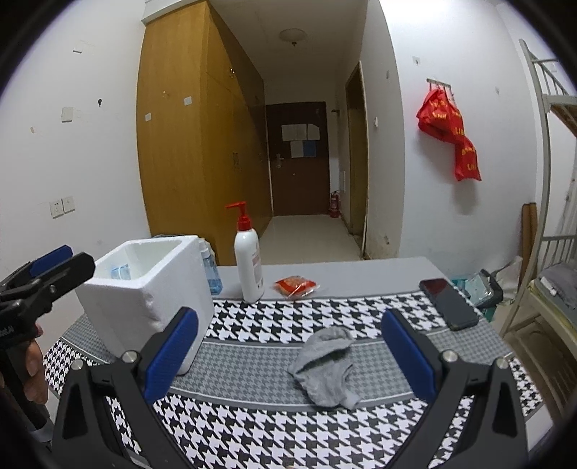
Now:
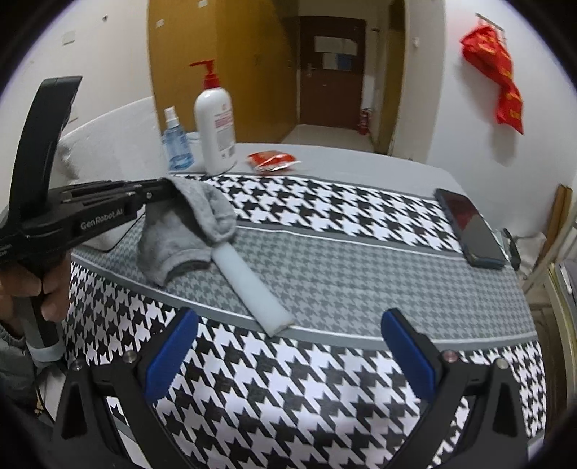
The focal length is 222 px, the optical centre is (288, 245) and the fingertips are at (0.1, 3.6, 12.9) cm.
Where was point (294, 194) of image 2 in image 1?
[325, 315]
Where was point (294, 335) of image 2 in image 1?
[352, 407]
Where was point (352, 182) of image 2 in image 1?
[361, 294]
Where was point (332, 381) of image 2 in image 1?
[373, 424]
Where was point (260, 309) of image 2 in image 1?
[328, 398]
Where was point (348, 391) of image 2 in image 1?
[383, 427]
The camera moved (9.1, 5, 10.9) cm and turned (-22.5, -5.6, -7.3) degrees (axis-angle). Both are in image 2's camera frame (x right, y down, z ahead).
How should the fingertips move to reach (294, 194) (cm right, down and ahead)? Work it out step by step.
In image 1: (325, 315)
Lens distortion: small
Without the rotation = (325, 315) rotated by (22.5, 5.6, 7.3) degrees = (342, 232)
Shift in x = 342 − 294 = 48 px
Pixels from centre = 342 − 288 = 54 px
Depth = (focal length × move right − pixels from centre × move ahead) / shift = (222 × 9.1 − 54 × 10.9) / 48 = (2020.2 − 588.6) / 48 = 1431.6 / 48 = 29.8 cm
Right of the camera = (x − centre x) × depth / focal length = (294 − 288) × 29.8 / 222 = 0.8 cm
Down from the camera = (y − centre y) × depth / focal length = (194 − 245) × 29.8 / 222 = -6.8 cm
Offset = (right, down, depth) − fingertips = (0.8, -6.8, 29.8) − (0.1, 3.6, 12.9) = (0.7, -10.4, 16.9) cm
Between the fingers? no
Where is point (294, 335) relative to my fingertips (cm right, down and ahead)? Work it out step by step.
In image 1: (352, 407)
Lens distortion: too large to triangulate
Depth ≈ 15.6 cm
Right of the camera ≈ 0.4 cm
Down from the camera ≈ 6.7 cm
Offset = (right, down, depth) − fingertips = (0.4, 6.7, 15.6) − (0.1, 3.6, 12.9) = (0.3, 3.1, 2.7) cm
Between the fingers? no
